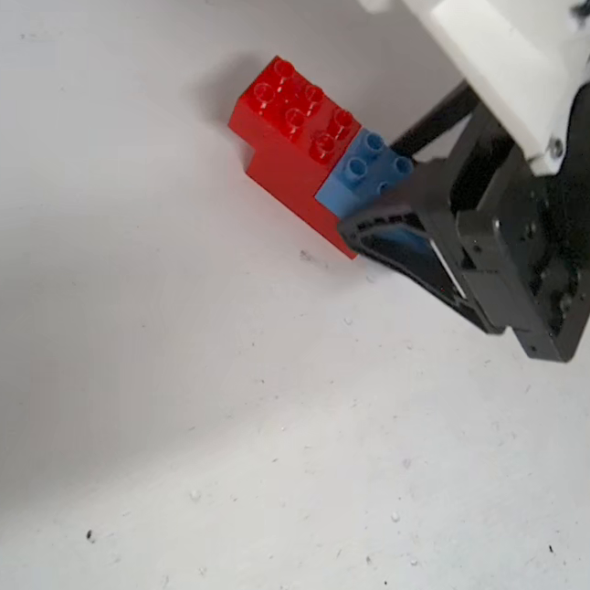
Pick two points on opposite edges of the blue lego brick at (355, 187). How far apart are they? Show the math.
Actual size ≈ 3.6 cm
Edge pixels: (334, 214), (388, 147)
Apparent size = √((388 − 334)² + (214 − 147)²) = 86 px
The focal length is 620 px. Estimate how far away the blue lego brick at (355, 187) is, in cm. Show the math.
Distance = focal length × actual size / apparent size = 620 × 3.6 / 86 = 26.0 cm
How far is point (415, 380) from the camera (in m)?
0.281
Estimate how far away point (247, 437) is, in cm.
24.6
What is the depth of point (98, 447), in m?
0.227
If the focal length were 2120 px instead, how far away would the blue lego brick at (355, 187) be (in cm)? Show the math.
Distance = focal length × actual size / apparent size = 2120 × 3.6 / 86 = 88.7 cm
